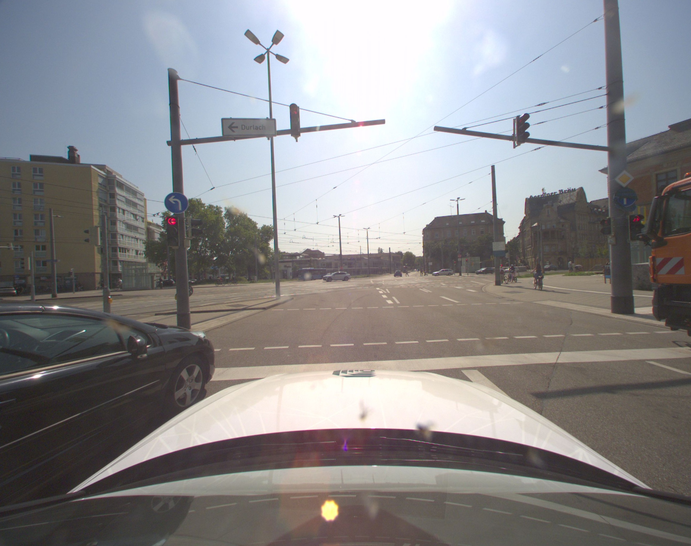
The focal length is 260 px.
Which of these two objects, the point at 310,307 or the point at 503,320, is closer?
the point at 503,320

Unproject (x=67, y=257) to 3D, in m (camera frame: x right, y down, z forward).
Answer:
(-50.88, -2.48, 46.43)

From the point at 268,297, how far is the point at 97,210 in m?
54.7

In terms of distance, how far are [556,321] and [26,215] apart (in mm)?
73603

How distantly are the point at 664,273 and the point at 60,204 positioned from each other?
236 feet

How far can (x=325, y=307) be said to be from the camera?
1172 cm

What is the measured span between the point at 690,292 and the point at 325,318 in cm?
788

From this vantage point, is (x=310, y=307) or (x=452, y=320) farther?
(x=310, y=307)

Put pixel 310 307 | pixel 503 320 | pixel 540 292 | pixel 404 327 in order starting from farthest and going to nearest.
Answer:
pixel 540 292 > pixel 310 307 > pixel 503 320 > pixel 404 327

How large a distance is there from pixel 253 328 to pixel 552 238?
94.9 meters

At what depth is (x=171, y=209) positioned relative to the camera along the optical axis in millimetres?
7222

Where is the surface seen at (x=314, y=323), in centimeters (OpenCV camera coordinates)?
(-110, 157, 786)

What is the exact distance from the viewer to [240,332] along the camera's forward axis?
684 centimetres

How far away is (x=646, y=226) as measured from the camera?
4420mm

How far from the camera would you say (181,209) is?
7.29 metres

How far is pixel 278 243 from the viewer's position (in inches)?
580

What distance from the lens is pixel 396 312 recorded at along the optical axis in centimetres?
980

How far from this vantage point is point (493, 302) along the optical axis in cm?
1241

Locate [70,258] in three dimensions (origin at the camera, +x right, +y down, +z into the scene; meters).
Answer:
(-50.39, -2.27, 46.61)

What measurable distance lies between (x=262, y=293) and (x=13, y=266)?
54934 millimetres

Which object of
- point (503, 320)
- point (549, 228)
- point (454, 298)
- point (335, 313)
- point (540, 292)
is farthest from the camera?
point (549, 228)

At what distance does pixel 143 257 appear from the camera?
54014 mm
